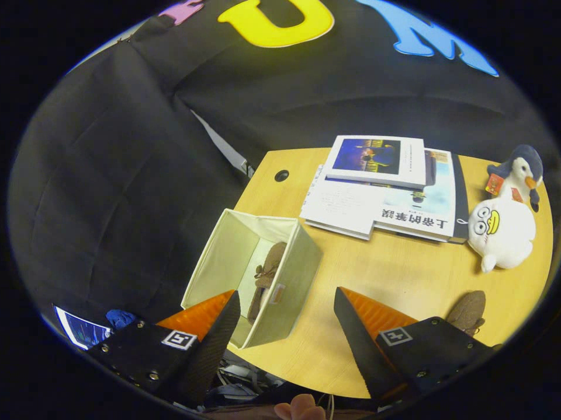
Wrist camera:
Tell me: the spot at pixel (125, 195) or the table near (406, 272), which is nearer the camera? Reply in plain English.
The table near (406, 272).
Estimate the distance from the camera to the box near (290, 274). No need to be exact. Reply in plain English.
Somewhere near 31 cm.
Compare the depth of the spot at pixel (245, 271) and the spot at pixel (270, 152). Which is farther? Reply in plain English.
The spot at pixel (270, 152) is further.
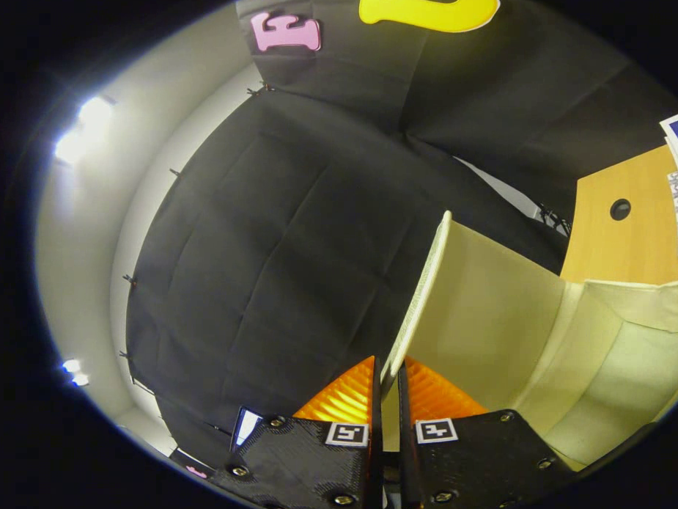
Estimate the distance from the camera to the black cloth wall near (291, 246). No need to be exact. Reply in plain English.
Somewhere near 79 cm.
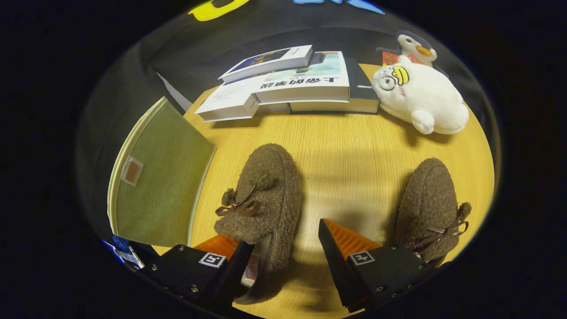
Estimate the distance from the camera to the spot at pixel (380, 152). No need to be exact. Reply in plain English.
Somewhere near 18 cm.
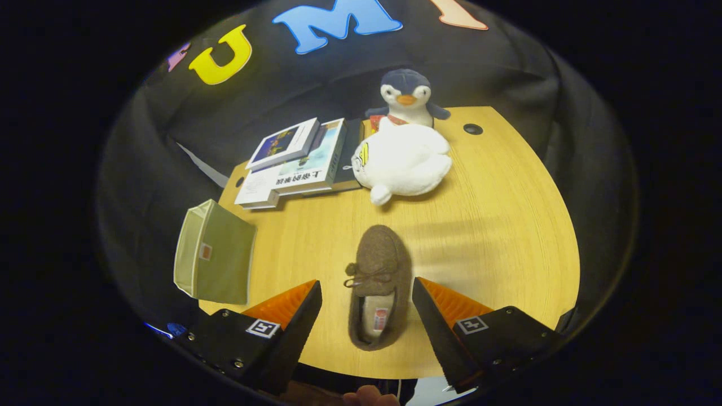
Estimate the distance from the camera to the penguin plush near (406, 98). No need to be exact. Reply in plain English.
Somewhere near 26 cm.
